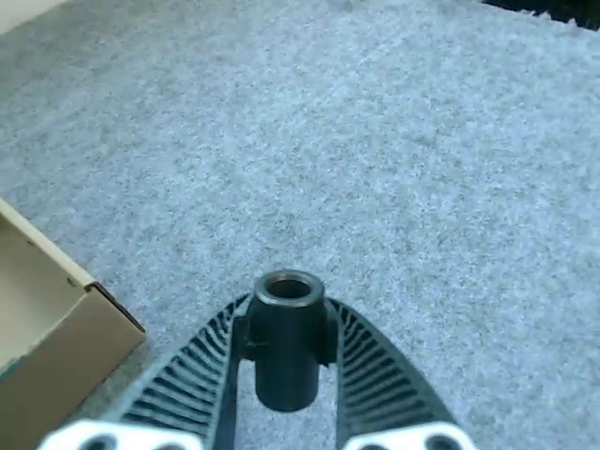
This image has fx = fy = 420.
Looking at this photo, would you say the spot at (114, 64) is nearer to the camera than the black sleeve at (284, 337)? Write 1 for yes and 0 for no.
0
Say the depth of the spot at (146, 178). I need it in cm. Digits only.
26
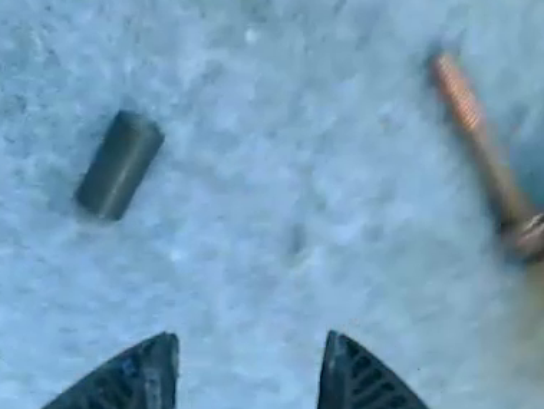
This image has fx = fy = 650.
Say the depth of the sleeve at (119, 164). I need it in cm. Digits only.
21
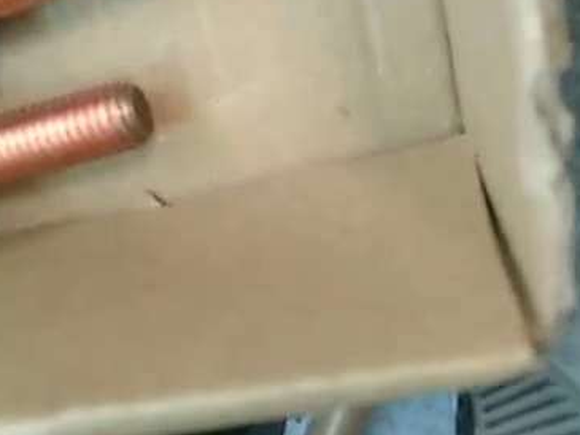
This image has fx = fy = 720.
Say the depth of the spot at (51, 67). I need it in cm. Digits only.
13
